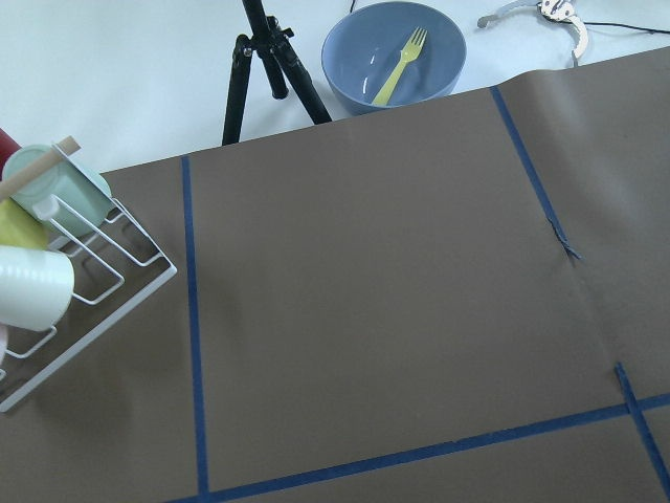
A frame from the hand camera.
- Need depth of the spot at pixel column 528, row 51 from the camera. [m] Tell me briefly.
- Estimated at 0.761 metres.
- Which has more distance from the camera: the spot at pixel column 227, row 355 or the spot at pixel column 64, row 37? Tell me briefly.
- The spot at pixel column 64, row 37, I'd say.
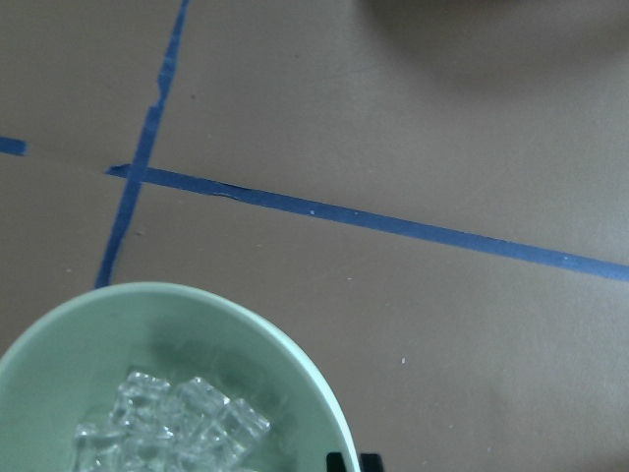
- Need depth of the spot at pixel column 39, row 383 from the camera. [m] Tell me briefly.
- Estimated at 0.191 metres.
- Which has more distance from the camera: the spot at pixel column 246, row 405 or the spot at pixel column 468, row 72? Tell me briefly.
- The spot at pixel column 468, row 72, I'd say.
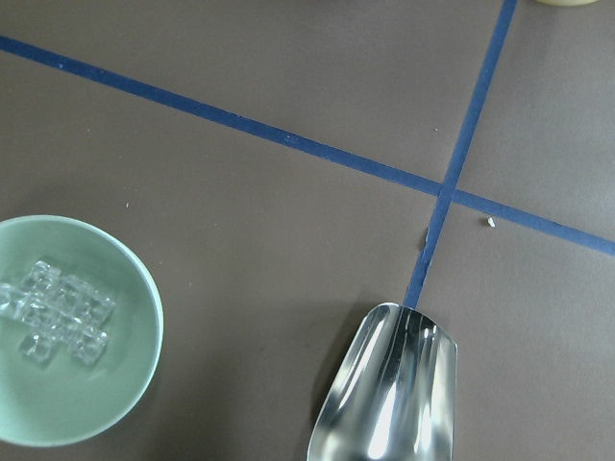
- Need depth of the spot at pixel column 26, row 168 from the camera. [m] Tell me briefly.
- Estimated at 0.308 metres.
